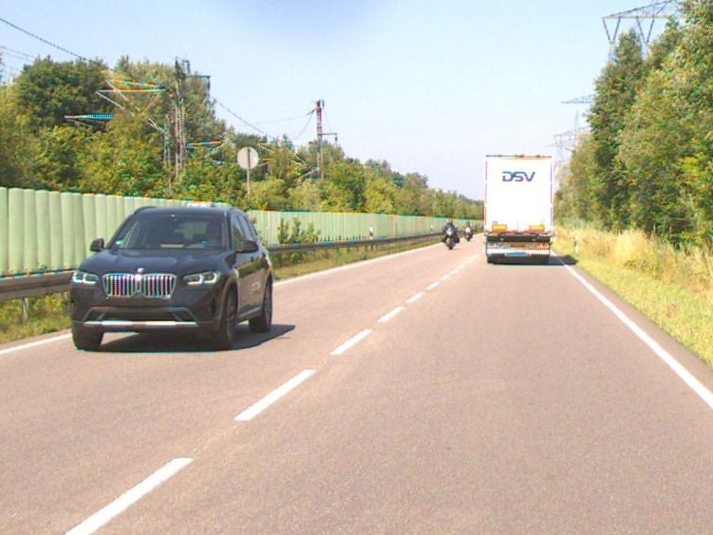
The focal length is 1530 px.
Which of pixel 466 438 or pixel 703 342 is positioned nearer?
pixel 466 438

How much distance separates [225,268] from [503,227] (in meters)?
37.6

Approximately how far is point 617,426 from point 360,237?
6285 centimetres

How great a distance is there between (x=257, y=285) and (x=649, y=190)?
53.7 m

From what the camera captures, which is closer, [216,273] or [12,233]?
[216,273]

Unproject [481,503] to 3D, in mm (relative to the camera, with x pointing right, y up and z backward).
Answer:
(691, -1243, -8505)

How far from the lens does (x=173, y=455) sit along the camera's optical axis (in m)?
10.2

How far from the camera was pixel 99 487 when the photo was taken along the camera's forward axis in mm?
9154

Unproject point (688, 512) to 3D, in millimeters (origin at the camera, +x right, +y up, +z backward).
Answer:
(1772, -1252, -8087)

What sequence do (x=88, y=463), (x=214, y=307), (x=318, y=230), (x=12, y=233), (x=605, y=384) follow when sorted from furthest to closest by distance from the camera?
1. (x=318, y=230)
2. (x=12, y=233)
3. (x=214, y=307)
4. (x=605, y=384)
5. (x=88, y=463)

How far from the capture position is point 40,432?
11.5 metres

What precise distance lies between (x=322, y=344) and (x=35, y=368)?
13.1ft

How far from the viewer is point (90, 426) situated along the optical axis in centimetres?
1187

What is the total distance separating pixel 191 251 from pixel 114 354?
7.35 feet

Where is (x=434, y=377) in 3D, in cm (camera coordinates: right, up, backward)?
(77, -104, -1533)

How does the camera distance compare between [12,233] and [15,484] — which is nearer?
[15,484]

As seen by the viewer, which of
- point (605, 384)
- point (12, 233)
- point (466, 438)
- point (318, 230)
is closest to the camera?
point (466, 438)

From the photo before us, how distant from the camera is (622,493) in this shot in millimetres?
8706

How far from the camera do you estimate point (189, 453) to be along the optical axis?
1042 centimetres

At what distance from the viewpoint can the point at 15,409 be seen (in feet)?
42.9

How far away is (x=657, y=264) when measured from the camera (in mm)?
43523

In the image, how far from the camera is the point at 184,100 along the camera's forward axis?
78.3 meters

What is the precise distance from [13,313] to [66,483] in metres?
14.7
